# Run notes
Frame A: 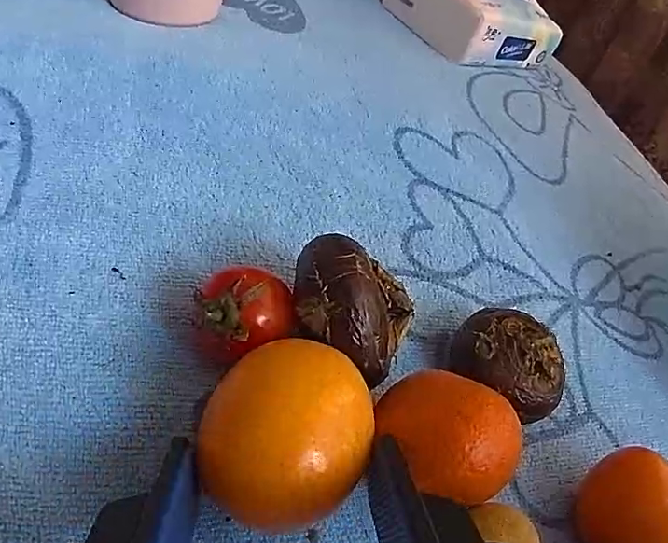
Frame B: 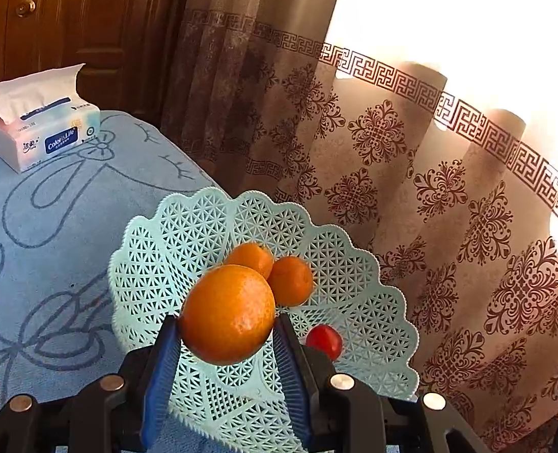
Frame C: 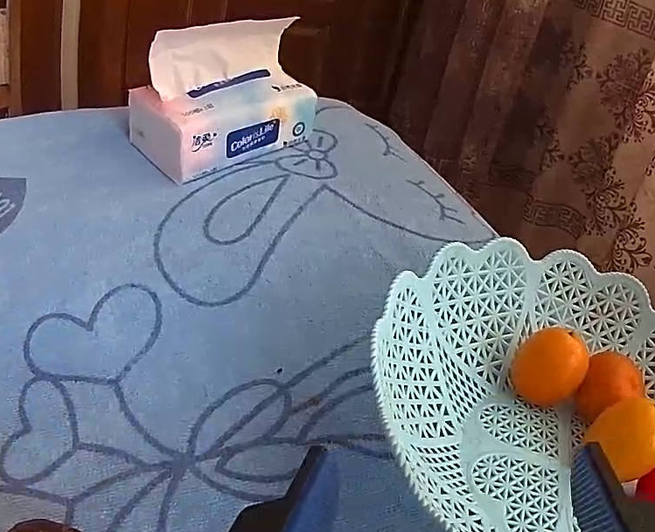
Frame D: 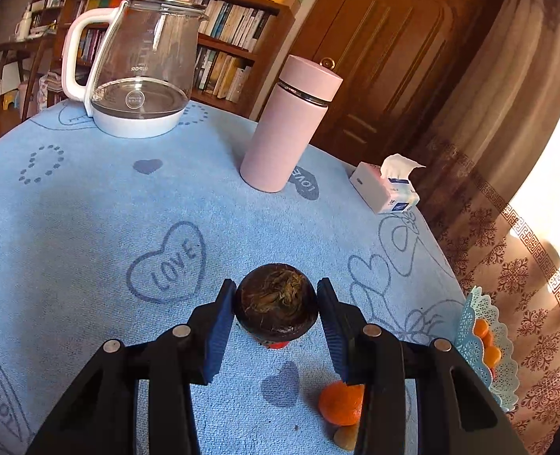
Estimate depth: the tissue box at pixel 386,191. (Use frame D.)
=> 36.8 centimetres
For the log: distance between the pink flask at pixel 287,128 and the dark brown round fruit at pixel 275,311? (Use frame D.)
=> 19.7 centimetres
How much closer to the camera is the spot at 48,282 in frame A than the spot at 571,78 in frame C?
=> 64.2 centimetres
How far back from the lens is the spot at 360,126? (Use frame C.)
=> 48.0 centimetres
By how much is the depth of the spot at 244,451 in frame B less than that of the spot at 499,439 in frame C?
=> 12.5 centimetres
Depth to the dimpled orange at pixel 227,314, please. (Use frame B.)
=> 10.3 centimetres
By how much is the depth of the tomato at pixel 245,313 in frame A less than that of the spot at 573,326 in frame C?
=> 13.8 centimetres
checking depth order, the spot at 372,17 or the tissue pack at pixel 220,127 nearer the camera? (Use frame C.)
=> the tissue pack at pixel 220,127
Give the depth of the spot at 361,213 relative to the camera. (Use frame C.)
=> 36.2 centimetres
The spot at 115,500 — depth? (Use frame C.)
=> 18.6 centimetres
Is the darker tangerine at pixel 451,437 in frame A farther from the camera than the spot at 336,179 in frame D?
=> nope
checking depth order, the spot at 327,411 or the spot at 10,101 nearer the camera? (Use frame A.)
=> the spot at 327,411
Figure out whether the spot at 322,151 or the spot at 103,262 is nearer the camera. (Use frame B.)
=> the spot at 103,262
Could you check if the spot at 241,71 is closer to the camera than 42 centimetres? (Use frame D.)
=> nope
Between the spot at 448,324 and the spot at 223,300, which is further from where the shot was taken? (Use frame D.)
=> the spot at 448,324
